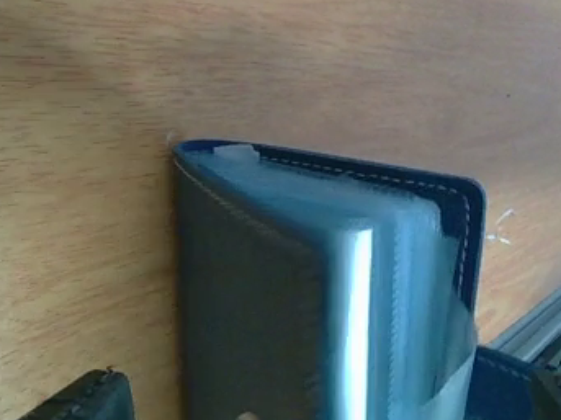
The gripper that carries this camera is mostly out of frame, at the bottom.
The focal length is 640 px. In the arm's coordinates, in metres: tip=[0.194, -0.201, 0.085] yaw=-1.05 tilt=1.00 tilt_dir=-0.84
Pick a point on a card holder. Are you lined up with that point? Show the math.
Card holder: pixel (323, 406)
Going straight down, the gripper lands at: (29, 281)
Gap right in the image ~ 0.015 m
Gap up in the image ~ -0.012 m
Image right, in the arm's axes = (cos(yaw), sin(yaw)) = (cos(-1.05), sin(-1.05)) = (0.498, -0.867)
Image up, in the arm's axes = (-sin(yaw), cos(yaw)) = (0.867, 0.498)
Move = gap right * image right + gap up * image up = 0.015 * (0.498, -0.867) + (-0.012) * (0.867, 0.498) = (-0.003, -0.019) m
Target = tip + move = (0.194, -0.201) + (-0.003, -0.019) = (0.191, -0.220) m
Distance to move = sqrt((-0.003)**2 + (-0.019)**2) = 0.019 m
Lined up (within 0.02 m)? 0.019 < 0.02, so yes
